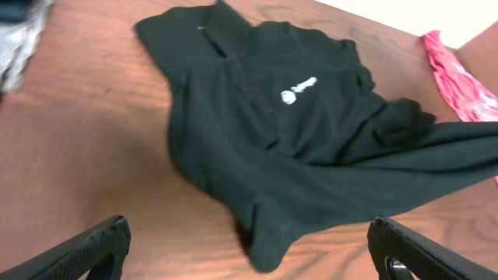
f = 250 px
The forward offset of the dark fabric seen at <320, 162> from the gripper's fingertips along the gripper's axis is 240mm.
The lateral shift required before the jaws line up with the dark fabric seen at <320, 162> is 100mm right.
